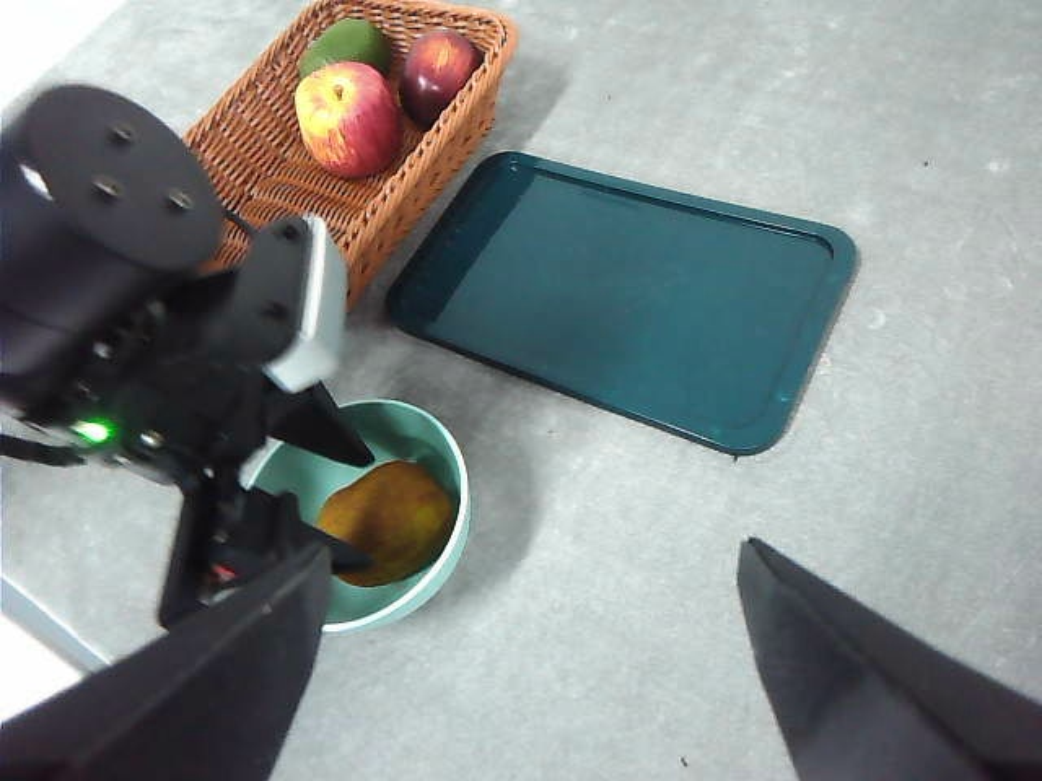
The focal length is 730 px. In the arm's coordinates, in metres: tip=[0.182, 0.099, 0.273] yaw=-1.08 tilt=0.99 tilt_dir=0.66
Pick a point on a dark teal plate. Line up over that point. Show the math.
Dark teal plate: pixel (674, 309)
Going straight down, the gripper lands at: (667, 768)
Offset right in the picture ≈ 0.029 m
Offset up in the picture ≈ 0.245 m
Picture right, in the arm's axes = (cos(yaw), sin(yaw)) = (cos(-1.08), sin(-1.08)) = (0.471, -0.882)
Picture up, in the arm's axes = (-sin(yaw), cos(yaw)) = (0.882, 0.471)
Move = offset right * picture right + offset up * picture up = 0.029 * (0.471, -0.882) + 0.245 * (0.882, 0.471) = (0.230, 0.090) m
Target = tip + move = (0.182, 0.099) + (0.230, 0.090) = (0.412, 0.189) m
Distance to move = sqrt(0.230^2 + 0.090^2) = 0.247 m
Lined up already (within 0.02 m)? 0.247 >= 0.02, so no
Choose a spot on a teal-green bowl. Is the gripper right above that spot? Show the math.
Teal-green bowl: pixel (399, 431)
Going straight down, the gripper lands at: (667, 768)
Offset right in the picture ≈ -0.123 m
Offset up in the picture ≈ 0.158 m
Picture right, in the arm's axes = (cos(yaw), sin(yaw)) = (cos(-1.08), sin(-1.08)) = (0.471, -0.882)
Picture up, in the arm's axes = (-sin(yaw), cos(yaw)) = (0.882, 0.471)
Move = offset right * picture right + offset up * picture up = -0.123 * (0.471, -0.882) + 0.158 * (0.882, 0.471) = (0.081, 0.183) m
Target = tip + move = (0.182, 0.099) + (0.081, 0.183) = (0.263, 0.282) m
Distance to move = sqrt(0.081^2 + 0.183^2) = 0.200 m
Lined up (within 0.02 m)? 0.200 >= 0.02, so no
